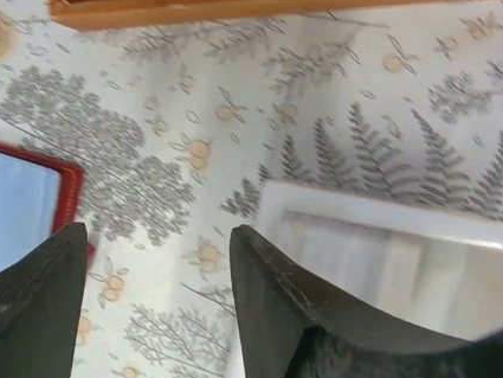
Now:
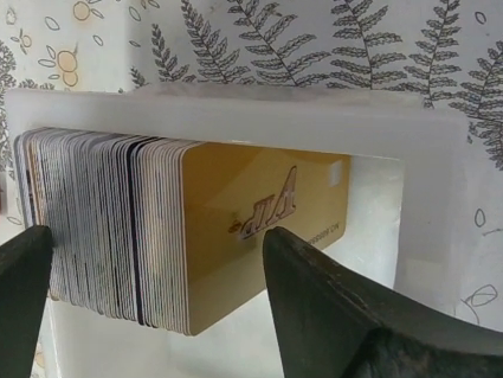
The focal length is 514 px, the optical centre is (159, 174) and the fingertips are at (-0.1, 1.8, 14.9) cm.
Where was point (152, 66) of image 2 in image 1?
[278, 166]
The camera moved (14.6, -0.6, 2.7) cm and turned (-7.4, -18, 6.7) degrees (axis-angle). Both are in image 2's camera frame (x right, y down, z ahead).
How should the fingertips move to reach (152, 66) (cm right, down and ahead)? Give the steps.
Match in image 1: (278, 166)
Lens distortion: small
With the camera's turn undone = (278, 166) rotated by (7.4, 18, -6.7) degrees = (465, 66)
Disparity in x = 465 − 152 = 313 px
Pixels from centre = 465 − 159 = 306 px
Depth = (focal length × move right − pixels from centre × move ahead) ÷ disparity = (514 × 14.6 − 306 × 2.7) ÷ 313 = (7504.4 − 826.2) ÷ 313 = 6678.2 ÷ 313 = 21.3 cm
Right of the camera = (x − centre x) × depth ÷ focal length = (152 − 159) × 21.3 ÷ 514 = -0.3 cm
Down from the camera = (y − centre y) × depth ÷ focal length = (66 − 174) × 21.3 ÷ 514 = -4.5 cm
From the fingertips = (right, down, depth) − fingertips = (-0.3, -4.5, 21.3) − (-0.1, 1.8, 14.9) = (-0.2, -6.3, 6.4) cm
Between the fingers? no
